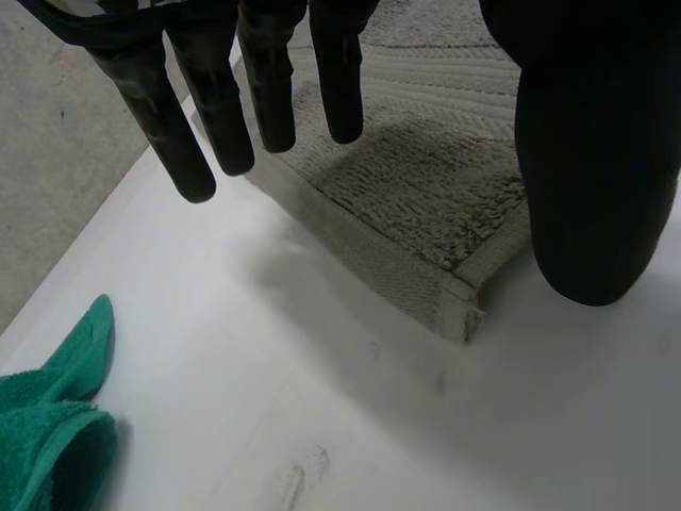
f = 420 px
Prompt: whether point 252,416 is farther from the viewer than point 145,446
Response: no

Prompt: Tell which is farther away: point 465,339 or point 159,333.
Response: point 159,333

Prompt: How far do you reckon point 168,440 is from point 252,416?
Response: 4.9 centimeters

